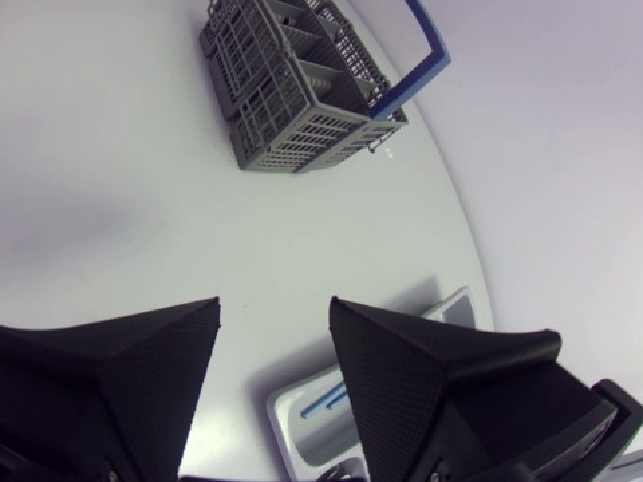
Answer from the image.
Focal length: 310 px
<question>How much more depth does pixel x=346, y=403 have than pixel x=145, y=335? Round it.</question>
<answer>approx. 9 inches</answer>
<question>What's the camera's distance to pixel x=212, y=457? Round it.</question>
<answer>approx. 7 inches</answer>
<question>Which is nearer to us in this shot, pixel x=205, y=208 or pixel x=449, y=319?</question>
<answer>pixel x=205, y=208</answer>
